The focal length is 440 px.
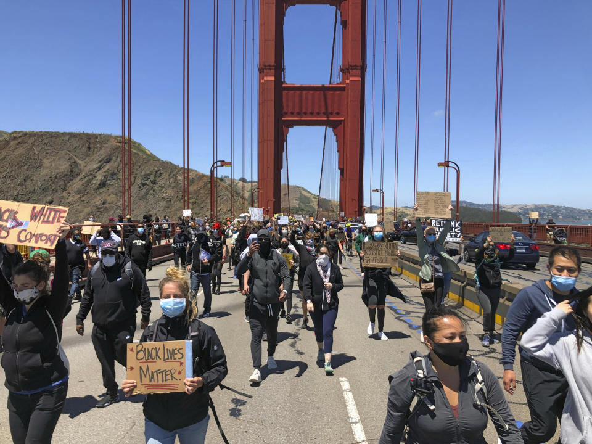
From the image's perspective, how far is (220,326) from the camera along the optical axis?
761 cm

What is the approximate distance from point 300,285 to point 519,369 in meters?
4.49

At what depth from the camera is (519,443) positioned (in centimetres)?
198

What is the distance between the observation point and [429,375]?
2016mm

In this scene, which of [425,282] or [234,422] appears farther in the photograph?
[425,282]

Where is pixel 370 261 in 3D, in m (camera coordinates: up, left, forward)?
(-0.64, -1.21, 7.14)

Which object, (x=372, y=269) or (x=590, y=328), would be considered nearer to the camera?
(x=590, y=328)

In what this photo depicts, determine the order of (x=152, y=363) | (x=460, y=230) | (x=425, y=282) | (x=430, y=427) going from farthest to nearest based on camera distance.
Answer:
1. (x=460, y=230)
2. (x=425, y=282)
3. (x=152, y=363)
4. (x=430, y=427)

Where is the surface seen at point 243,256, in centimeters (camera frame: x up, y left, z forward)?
(-44, 68, 568)

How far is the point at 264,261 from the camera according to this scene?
5.50m

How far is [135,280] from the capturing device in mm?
4438

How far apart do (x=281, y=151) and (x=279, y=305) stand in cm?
3738

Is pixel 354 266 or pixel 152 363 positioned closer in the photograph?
pixel 152 363

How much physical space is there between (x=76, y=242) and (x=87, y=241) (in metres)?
4.56

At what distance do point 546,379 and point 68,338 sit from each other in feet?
22.0

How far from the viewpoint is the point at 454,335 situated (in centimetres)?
209

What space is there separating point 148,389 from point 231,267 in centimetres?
1469

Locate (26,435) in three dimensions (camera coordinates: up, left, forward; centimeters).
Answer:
(-126, 159, 261)

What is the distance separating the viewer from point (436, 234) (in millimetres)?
6672

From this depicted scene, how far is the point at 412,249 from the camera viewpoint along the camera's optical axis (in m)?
25.8

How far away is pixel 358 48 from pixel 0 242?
134 ft

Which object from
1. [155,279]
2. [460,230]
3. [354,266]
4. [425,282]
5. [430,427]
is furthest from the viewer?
[354,266]

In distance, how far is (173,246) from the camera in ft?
44.2
